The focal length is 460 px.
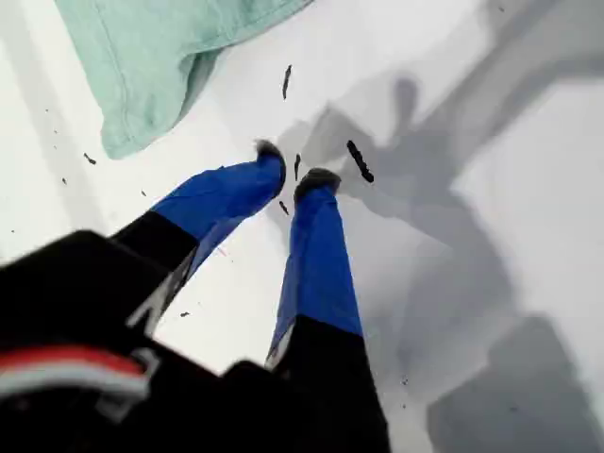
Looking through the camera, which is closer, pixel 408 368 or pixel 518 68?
pixel 518 68

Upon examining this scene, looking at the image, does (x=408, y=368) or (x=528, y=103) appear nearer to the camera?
(x=528, y=103)

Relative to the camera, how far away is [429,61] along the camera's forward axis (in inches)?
4.94

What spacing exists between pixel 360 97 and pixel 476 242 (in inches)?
2.15

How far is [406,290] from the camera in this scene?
0.496 feet

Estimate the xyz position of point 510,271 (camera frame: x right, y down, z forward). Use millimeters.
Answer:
(59, 13, 130)

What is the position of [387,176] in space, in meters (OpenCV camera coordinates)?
(0.027, -0.015, 0.142)

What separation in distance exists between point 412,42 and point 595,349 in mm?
95

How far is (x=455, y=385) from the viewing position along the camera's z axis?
151 mm

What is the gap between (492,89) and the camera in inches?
4.67

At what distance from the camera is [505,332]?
136mm

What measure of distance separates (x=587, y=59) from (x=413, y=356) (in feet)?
0.329

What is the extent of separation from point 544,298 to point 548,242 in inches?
0.65

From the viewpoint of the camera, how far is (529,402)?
13.8 cm

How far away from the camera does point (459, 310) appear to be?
0.468ft

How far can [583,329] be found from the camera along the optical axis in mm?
124

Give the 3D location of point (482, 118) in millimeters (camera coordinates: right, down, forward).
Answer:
(48, -28, 122)

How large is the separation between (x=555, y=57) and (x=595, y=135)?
21 millimetres

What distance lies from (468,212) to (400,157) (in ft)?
0.083

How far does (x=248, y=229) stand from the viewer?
18.8 cm
